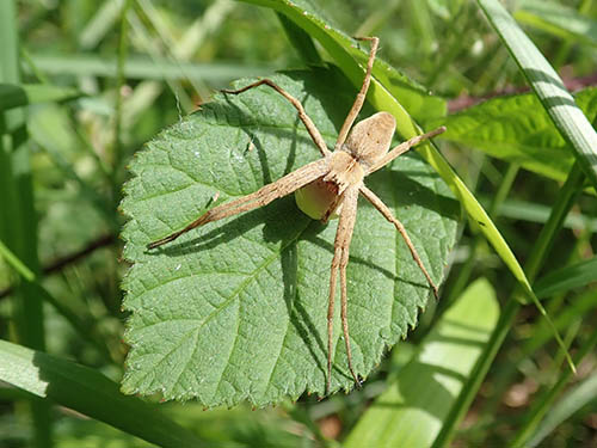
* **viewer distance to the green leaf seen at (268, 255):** 12.1 centimeters
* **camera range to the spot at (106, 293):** 18.4 centimeters
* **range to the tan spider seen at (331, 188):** 12.9 centimeters
